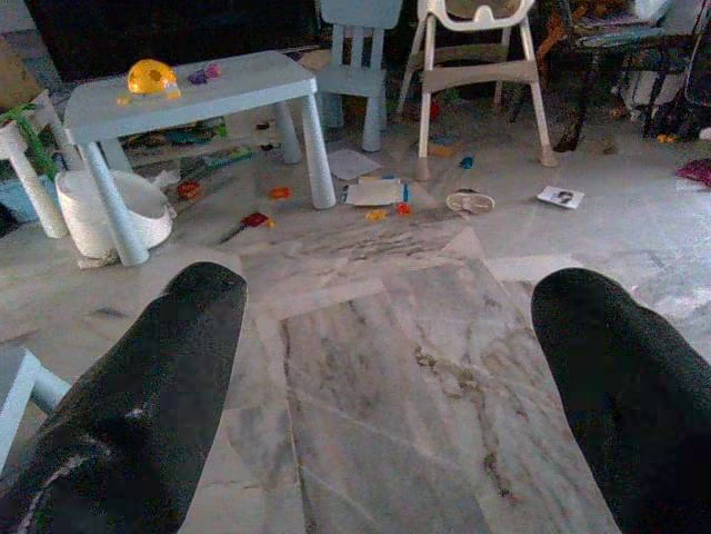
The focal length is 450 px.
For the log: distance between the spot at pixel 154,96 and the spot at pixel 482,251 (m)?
1.10
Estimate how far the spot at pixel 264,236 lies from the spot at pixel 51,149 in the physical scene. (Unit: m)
0.95
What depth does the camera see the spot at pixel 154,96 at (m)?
1.37
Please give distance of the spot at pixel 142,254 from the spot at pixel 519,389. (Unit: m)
1.16
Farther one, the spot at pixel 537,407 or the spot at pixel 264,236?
spot at pixel 264,236
